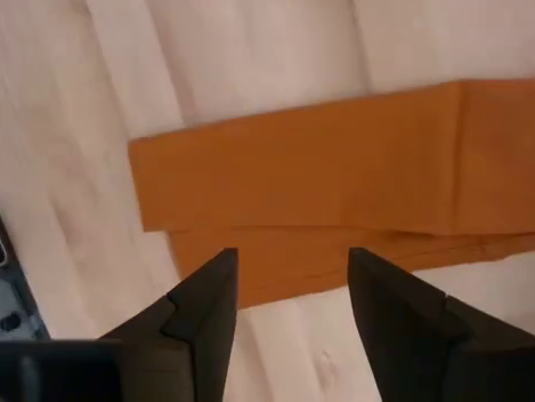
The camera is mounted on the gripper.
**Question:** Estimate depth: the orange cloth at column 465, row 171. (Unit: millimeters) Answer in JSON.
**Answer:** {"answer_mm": 240}

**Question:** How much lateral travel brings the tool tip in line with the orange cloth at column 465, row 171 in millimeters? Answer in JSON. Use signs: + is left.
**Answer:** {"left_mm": -121}

